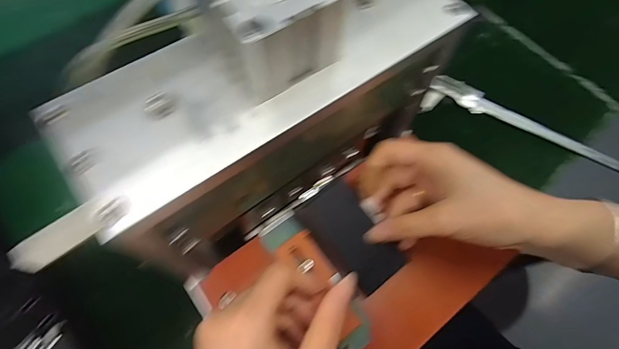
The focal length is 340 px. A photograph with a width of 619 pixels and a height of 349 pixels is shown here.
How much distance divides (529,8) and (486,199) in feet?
2.54

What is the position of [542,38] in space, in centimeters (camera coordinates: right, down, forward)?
(54.3, -31.7, 80.4)

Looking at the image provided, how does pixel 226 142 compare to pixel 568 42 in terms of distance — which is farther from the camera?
pixel 568 42

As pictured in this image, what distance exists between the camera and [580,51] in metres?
0.74

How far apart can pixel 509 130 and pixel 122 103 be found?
47.2 centimetres

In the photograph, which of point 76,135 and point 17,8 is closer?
point 76,135

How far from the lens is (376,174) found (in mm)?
261

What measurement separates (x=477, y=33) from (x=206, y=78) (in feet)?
1.65

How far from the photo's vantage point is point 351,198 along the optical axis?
0.27 metres

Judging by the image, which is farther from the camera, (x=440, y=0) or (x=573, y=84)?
(x=573, y=84)

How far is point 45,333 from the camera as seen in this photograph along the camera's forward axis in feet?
0.95

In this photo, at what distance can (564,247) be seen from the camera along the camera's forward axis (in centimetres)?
22.8

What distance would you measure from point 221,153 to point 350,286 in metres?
0.11

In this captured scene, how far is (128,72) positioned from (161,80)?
0.02m

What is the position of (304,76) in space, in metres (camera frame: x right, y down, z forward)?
(-0.003, -0.050, 0.177)

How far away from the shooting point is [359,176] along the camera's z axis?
10.39 inches

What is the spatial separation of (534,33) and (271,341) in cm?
93.2

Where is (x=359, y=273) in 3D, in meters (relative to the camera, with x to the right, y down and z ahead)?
(0.039, 0.076, 0.266)

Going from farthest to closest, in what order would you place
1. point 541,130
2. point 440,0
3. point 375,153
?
1. point 541,130
2. point 375,153
3. point 440,0

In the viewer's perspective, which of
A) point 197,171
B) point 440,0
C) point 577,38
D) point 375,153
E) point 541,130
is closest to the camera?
point 197,171

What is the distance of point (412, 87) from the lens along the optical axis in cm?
25.0

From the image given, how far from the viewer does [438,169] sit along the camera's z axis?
0.24 m

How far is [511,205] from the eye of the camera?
0.742 feet
